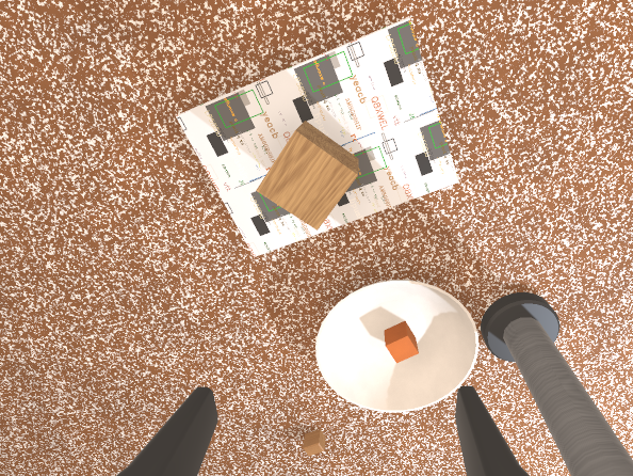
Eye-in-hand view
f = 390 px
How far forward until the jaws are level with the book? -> 28.6 centimeters.
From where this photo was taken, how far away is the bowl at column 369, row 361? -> 49.0 centimeters.
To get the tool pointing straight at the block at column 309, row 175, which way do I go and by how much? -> 4.0 centimeters left; 0.1 centimeters up.
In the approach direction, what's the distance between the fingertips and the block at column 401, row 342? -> 29.0 centimeters.
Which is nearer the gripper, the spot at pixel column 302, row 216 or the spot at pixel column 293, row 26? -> The spot at pixel column 302, row 216.
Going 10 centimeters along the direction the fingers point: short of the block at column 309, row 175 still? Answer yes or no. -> Yes.
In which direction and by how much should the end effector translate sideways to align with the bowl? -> 0.5 centimeters right.
